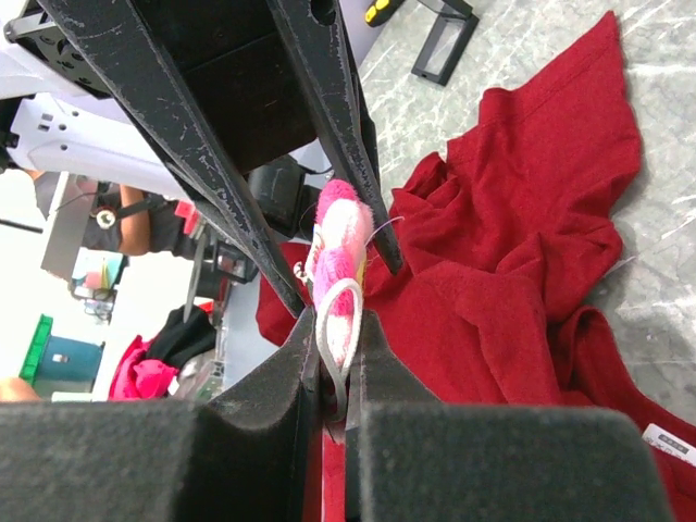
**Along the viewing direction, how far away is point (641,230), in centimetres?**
25.1 cm

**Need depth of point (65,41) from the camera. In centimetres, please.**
25.1 cm

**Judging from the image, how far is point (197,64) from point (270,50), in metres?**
0.026 m

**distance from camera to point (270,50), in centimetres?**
16.6 cm

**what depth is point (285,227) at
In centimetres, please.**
50.0 cm

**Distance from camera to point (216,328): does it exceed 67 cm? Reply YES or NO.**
YES

